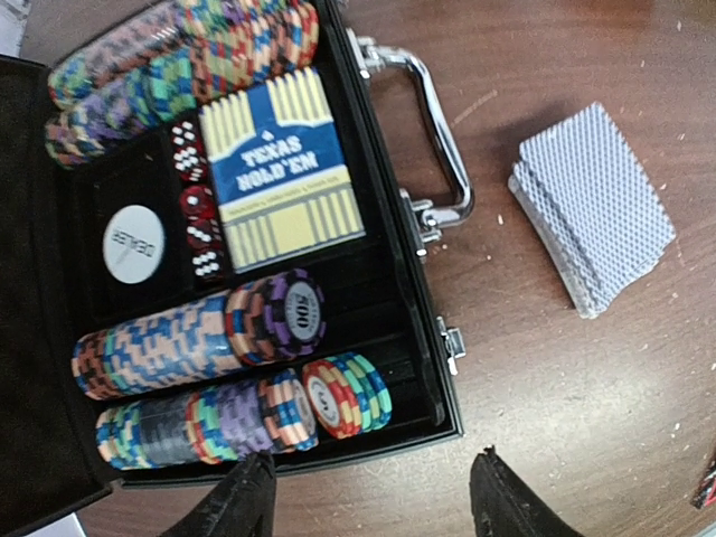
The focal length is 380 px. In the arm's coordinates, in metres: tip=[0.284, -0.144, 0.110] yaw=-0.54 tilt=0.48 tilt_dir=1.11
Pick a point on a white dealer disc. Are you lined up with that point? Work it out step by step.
White dealer disc: pixel (132, 245)
Going straight down, the gripper lands at: (380, 407)
Offset right in the picture ≈ -0.147 m
Offset up in the picture ≈ 0.078 m
Picture right, in the arm's axes = (cos(yaw), sin(yaw)) = (cos(-0.54), sin(-0.54)) = (0.858, -0.514)
Picture up, in the arm's axes = (-sin(yaw), cos(yaw)) = (0.514, 0.858)
Move = offset right × picture right + offset up × picture up = -0.147 × (0.858, -0.514) + 0.078 × (0.514, 0.858) = (-0.086, 0.142) m
Target = tip + move = (0.284, -0.144) + (-0.086, 0.142) = (0.198, -0.002) m
Distance to move = √((-0.086)² + 0.142²) = 0.166 m
Lined up (within 0.02 m)? 0.166 ≥ 0.02, so no
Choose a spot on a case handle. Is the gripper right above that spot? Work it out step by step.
Case handle: pixel (374, 56)
Going straight down, the gripper lands at: (380, 407)
Offset right in the picture ≈ -0.002 m
Offset up in the picture ≈ 0.171 m
Picture right, in the arm's axes = (cos(yaw), sin(yaw)) = (cos(-0.54), sin(-0.54)) = (0.858, -0.514)
Picture up, in the arm's axes = (-sin(yaw), cos(yaw)) = (0.514, 0.858)
Move = offset right × picture right + offset up × picture up = -0.002 × (0.858, -0.514) + 0.171 × (0.514, 0.858) = (0.086, 0.148) m
Target = tip + move = (0.284, -0.144) + (0.086, 0.148) = (0.370, 0.004) m
Distance to move = √(0.086² + 0.148²) = 0.171 m
Lined up (within 0.02 m)? 0.171 ≥ 0.02, so no
